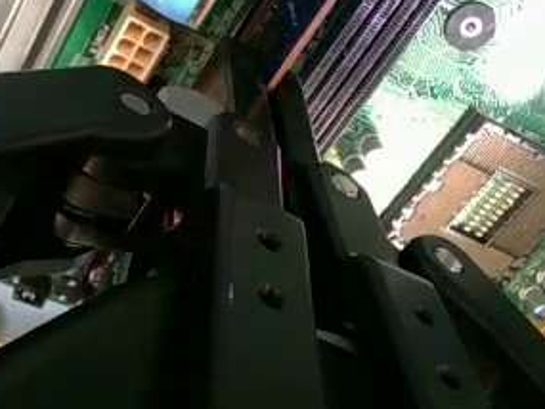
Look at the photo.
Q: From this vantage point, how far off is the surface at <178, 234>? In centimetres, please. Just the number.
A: 10.5
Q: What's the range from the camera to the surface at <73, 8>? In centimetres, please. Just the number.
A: 17.1
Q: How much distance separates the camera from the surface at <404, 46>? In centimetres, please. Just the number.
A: 17.0
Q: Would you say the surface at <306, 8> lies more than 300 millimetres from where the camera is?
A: No.
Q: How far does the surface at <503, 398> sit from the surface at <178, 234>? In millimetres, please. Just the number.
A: 48
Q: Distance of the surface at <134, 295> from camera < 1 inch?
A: No.
